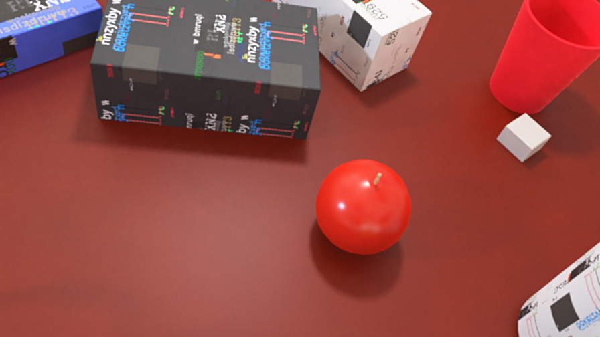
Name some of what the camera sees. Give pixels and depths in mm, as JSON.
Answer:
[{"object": "block", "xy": [523, 137], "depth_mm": 505}, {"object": "box", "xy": [209, 65], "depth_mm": 429}]

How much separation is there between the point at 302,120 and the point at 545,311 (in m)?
0.22

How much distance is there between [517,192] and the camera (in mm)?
494

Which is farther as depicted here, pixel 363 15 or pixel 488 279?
pixel 363 15

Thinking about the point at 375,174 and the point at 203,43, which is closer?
the point at 375,174

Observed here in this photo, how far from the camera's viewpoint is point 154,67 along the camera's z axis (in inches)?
16.44

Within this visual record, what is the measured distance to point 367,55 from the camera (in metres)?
0.50

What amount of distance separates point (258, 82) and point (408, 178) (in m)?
0.15

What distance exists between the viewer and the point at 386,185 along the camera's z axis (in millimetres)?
394

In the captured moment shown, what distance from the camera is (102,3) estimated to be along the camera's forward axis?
21.08 inches

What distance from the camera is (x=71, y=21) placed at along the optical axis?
0.47 m

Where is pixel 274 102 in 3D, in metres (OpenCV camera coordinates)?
(-0.020, -0.051, 0.446)

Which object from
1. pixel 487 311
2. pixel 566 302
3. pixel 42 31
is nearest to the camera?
pixel 566 302

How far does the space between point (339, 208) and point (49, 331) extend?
198 millimetres

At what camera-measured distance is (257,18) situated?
468 millimetres

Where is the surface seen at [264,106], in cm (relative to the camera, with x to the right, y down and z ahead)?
(-2.7, -4.8, 45.0)

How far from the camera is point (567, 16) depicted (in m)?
0.53

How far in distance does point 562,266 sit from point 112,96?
0.37 m
